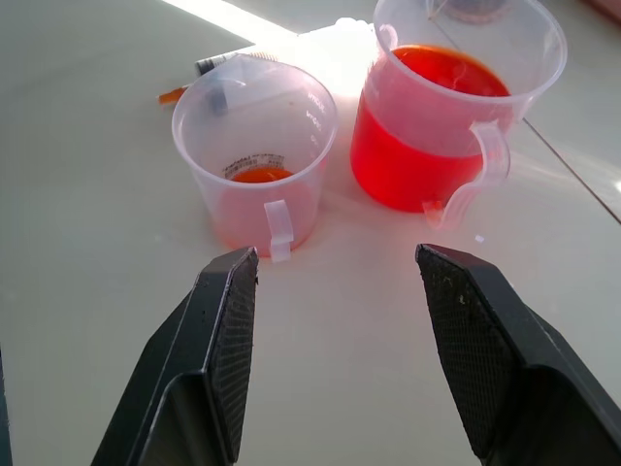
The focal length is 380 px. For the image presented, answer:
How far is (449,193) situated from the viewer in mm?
230

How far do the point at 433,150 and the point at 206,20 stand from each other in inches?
9.64

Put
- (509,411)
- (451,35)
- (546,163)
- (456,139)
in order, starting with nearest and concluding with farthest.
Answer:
(509,411), (456,139), (451,35), (546,163)

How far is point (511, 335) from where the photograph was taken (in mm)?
60

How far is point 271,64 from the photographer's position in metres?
0.200

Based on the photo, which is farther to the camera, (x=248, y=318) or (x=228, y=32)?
(x=228, y=32)

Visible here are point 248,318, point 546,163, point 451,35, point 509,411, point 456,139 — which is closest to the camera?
point 509,411

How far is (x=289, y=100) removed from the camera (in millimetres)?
213

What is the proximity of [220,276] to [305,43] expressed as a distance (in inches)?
11.99

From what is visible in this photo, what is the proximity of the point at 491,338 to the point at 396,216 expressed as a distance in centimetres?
19.7

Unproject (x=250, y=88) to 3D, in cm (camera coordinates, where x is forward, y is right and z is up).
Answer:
(20.9, -3.0, 7.8)

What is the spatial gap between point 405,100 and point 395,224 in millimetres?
89

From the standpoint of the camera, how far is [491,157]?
176 mm

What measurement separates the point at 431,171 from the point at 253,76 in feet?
0.361

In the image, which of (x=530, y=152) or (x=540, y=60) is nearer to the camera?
(x=540, y=60)

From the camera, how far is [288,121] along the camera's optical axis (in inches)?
8.83

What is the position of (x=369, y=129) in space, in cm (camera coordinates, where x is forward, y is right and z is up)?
(22.4, 3.7, 6.0)

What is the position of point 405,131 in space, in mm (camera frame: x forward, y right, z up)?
(202, 52, 53)

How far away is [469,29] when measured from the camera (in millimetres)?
224

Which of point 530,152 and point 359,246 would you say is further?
point 530,152

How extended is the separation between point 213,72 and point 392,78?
0.295ft

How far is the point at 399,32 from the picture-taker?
21.7cm

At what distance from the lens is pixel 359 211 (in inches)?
10.14
